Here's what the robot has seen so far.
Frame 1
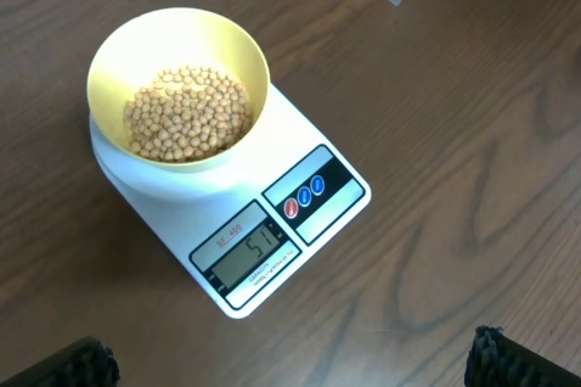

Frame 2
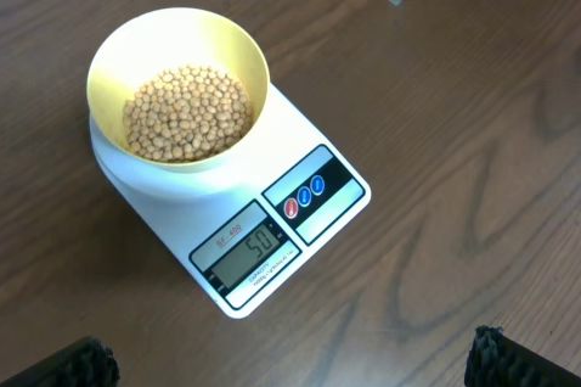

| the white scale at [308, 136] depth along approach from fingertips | 10 inches |
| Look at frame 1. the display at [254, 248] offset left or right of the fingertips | 1 inch left |
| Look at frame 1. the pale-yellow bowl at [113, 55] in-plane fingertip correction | 5 inches left, 2 inches up |
